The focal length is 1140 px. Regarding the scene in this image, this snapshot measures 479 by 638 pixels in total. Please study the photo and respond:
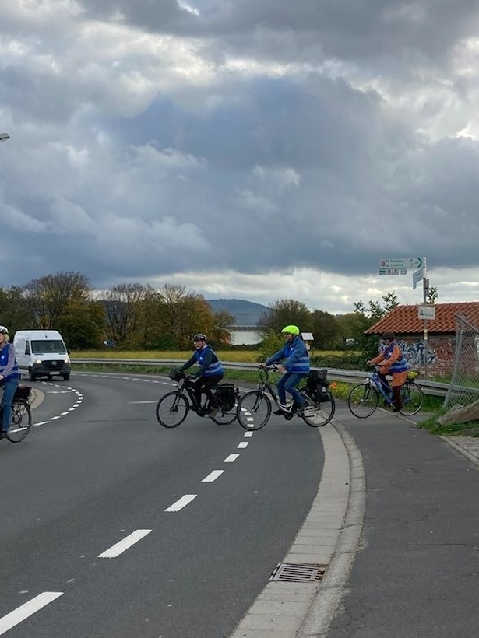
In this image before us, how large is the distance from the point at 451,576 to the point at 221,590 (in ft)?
5.10

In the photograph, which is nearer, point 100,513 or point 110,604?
point 110,604

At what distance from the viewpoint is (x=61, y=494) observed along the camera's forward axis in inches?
474

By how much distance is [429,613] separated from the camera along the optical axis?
655 cm

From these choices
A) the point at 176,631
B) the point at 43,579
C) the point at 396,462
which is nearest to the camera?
the point at 176,631

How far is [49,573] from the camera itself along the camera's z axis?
785 cm

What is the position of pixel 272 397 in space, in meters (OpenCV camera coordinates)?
(0.64, 1.56, 22.38)

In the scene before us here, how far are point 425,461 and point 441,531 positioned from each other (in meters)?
5.59

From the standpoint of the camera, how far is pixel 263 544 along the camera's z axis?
9.08 meters

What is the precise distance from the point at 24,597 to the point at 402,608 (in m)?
2.33

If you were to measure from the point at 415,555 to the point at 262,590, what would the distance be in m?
1.53

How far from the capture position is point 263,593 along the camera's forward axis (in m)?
7.24

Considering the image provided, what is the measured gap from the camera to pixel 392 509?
10.8 metres

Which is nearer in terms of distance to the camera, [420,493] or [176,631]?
[176,631]

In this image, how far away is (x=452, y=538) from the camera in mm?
9079

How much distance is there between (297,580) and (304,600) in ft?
2.05

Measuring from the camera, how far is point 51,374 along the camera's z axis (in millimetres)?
52878

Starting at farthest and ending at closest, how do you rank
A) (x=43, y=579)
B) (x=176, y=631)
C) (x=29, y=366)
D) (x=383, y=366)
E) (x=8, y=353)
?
1. (x=29, y=366)
2. (x=383, y=366)
3. (x=8, y=353)
4. (x=43, y=579)
5. (x=176, y=631)

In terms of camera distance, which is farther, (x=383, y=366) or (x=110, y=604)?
(x=383, y=366)

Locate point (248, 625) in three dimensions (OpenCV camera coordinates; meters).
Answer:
(0.05, 1.72, 6.38)

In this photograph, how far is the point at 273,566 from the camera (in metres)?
8.12

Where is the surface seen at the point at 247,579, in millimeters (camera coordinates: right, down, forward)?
(52, 1759, 7665)

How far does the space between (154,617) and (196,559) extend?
1.82m
